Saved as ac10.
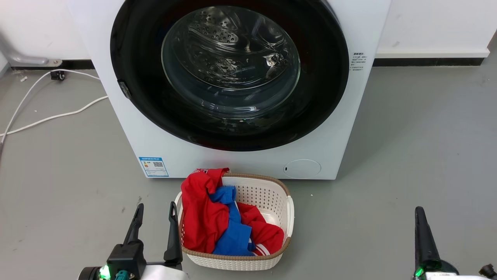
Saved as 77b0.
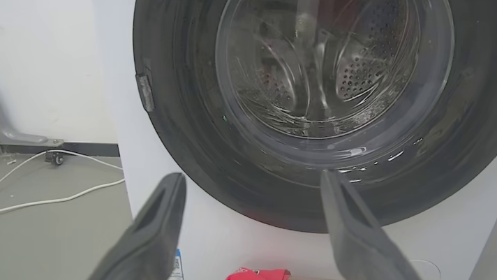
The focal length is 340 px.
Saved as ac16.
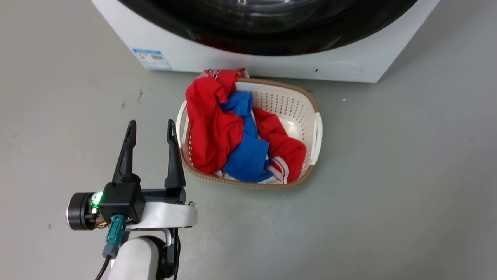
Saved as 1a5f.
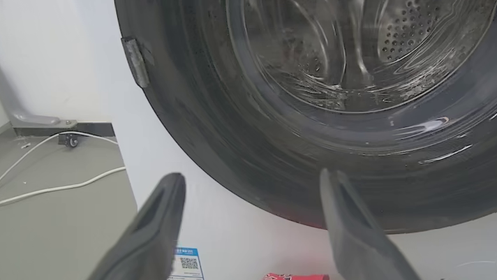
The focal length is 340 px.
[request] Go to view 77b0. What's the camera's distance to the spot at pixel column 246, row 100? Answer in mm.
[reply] 515 millimeters
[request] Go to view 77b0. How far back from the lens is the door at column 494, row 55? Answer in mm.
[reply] 388 millimeters
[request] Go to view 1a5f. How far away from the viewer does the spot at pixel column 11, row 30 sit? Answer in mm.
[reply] 1025 millimeters
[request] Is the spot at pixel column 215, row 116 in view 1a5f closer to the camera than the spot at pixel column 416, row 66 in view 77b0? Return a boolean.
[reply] true
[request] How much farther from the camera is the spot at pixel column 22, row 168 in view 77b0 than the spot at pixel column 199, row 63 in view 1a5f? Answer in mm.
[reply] 826 millimeters
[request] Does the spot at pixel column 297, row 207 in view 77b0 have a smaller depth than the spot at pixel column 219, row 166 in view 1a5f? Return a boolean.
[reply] false
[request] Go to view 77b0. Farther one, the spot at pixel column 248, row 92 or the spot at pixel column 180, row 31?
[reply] the spot at pixel column 248, row 92
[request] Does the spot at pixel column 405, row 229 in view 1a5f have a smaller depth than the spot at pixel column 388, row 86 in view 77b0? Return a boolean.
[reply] true
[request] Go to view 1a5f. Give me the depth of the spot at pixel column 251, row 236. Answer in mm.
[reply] 491 millimeters
